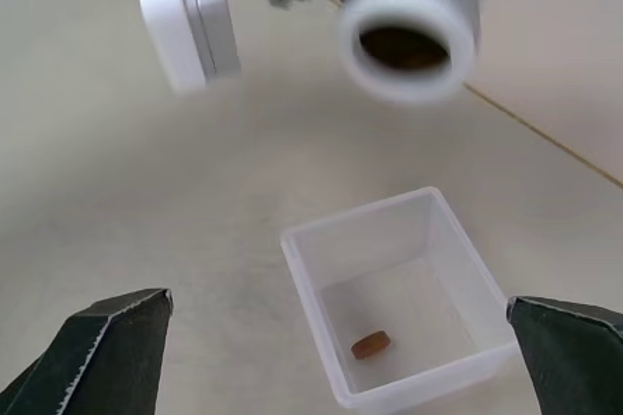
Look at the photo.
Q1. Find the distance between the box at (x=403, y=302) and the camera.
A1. 10.3 in

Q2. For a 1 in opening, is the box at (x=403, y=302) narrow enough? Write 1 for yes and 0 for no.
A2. 0

